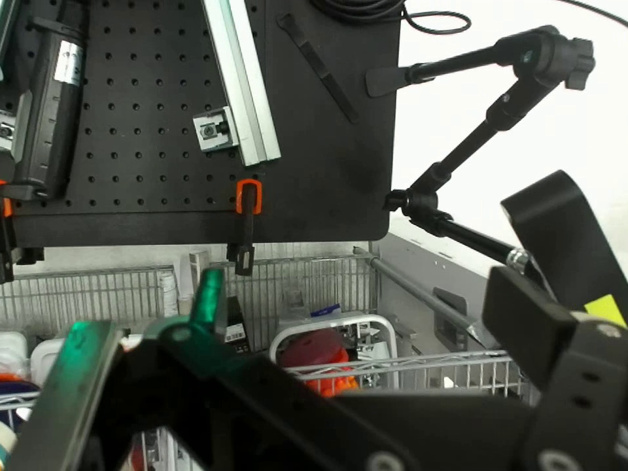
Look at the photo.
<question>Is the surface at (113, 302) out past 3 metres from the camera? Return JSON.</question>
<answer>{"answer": false}</answer>
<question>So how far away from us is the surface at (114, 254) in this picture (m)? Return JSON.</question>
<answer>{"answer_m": 1.249}</answer>
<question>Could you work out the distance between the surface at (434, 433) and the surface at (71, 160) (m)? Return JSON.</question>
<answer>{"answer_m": 0.495}</answer>
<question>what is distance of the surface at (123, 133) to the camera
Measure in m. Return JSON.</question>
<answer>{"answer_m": 0.495}</answer>
